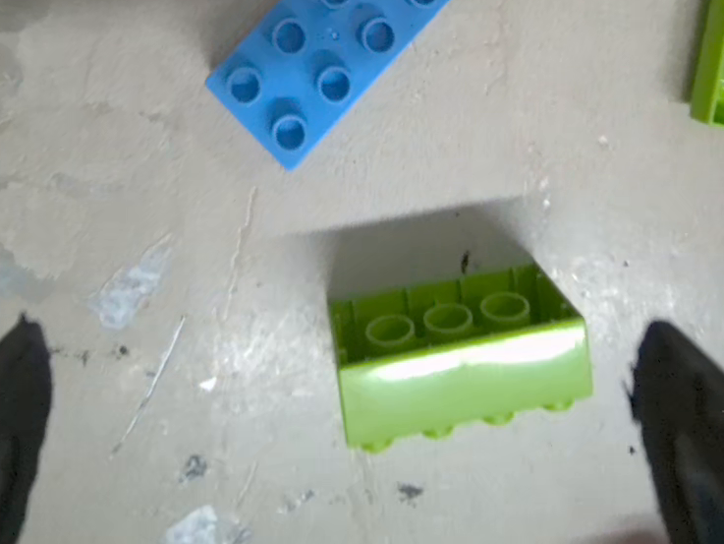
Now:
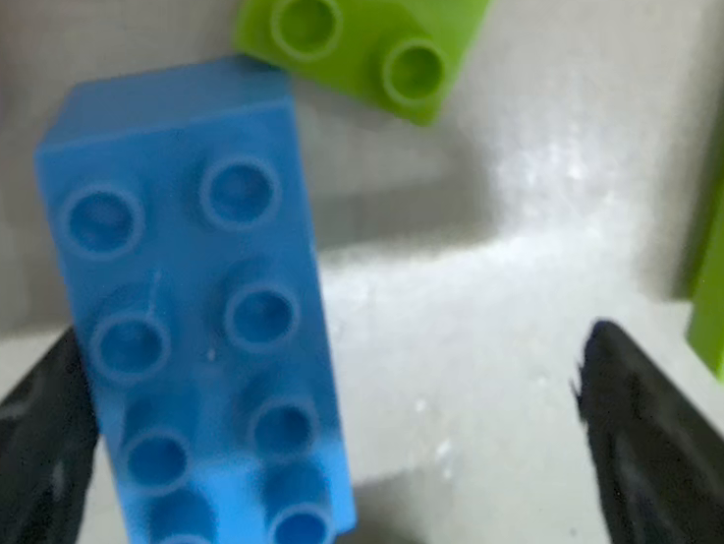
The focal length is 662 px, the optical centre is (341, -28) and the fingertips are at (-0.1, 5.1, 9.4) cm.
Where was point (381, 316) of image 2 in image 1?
[511, 86]
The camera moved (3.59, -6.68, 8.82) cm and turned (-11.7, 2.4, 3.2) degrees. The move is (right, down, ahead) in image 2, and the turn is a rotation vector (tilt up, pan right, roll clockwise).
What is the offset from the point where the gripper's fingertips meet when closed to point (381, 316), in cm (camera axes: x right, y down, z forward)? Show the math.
Same point in image 1: (511, 86)
Lens distortion: small
Corrected for the turn = (511, 86) rotated by (11.7, -2.4, -3.2) degrees = (482, -59)
Shift in y = -59 - 316 = -375 px
Pixels from centre = -59 - (-28) = -31 px
Depth = (focal length · move down - pixels from centre · move ahead) / shift = (662 · (-6.68) - (-31) · 8.82) / (-375) = (-4422.16 - (-273.42)) / (-375) = -4148.74 / (-375) = 11.1 cm
Right of the camera ≈ 0.7 cm
Down from the camera ≈ 5.4 cm
From the fingertips = (right, down, depth) - fingertips = (0.7, 5.4, 11.1) - (-0.1, 5.1, 9.4) = (0.8, 0.3, 1.7) cm
If I closed now, would that point be between the fingertips? maybe
